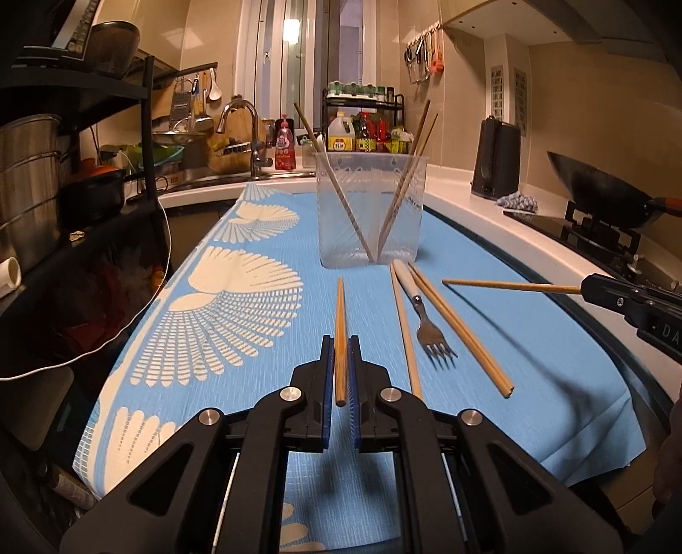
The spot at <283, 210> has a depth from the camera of 584 mm.
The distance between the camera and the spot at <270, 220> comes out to 527 mm.
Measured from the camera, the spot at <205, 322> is 232 mm away.
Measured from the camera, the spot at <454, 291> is 300 mm away.
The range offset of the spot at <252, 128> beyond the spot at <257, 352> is 791 mm.
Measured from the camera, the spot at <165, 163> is 915 mm away.
